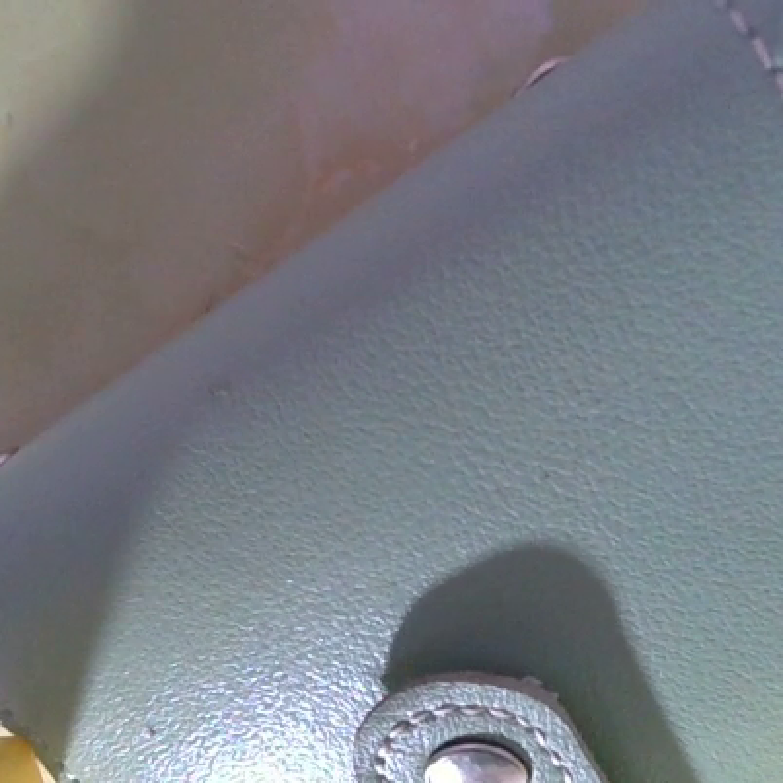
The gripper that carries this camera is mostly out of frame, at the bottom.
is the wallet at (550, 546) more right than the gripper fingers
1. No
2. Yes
2
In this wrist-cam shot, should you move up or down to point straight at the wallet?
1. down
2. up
2
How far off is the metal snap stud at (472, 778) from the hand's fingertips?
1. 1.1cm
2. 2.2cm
2
